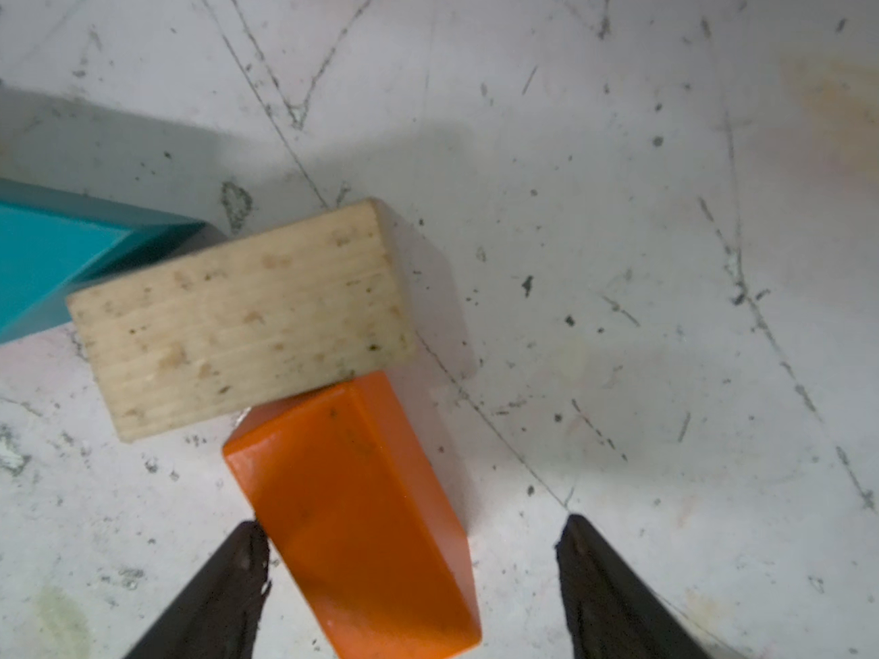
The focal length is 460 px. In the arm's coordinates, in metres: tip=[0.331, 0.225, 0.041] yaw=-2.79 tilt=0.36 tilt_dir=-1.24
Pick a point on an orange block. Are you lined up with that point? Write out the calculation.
Orange block: at (346, 487)
Spot straight below the gripper: (409, 548)
Gap right in the image ≈ -0.013 m
Gap up in the image ≈ 0.015 m
Image right, in the arm's axes = (cos(yaw), sin(yaw)) = (cos(-2.79), sin(-2.79)) = (-0.939, -0.344)
Image up, in the arm's axes = (-sin(yaw), cos(yaw)) = (0.344, -0.939)
Move = gap right · image right + gap up · image up = -0.013 · (-0.939, -0.344) + 0.015 · (0.344, -0.939) = (0.017, -0.010) m
Goal = tip + move = (0.331, 0.225) + (0.017, -0.010) = (0.348, 0.215) m
Length of the move = √(0.017² + (-0.010)²) = 0.01972 m
Lined up (within 0.02 m)? 0.01972 < 0.02, so yes
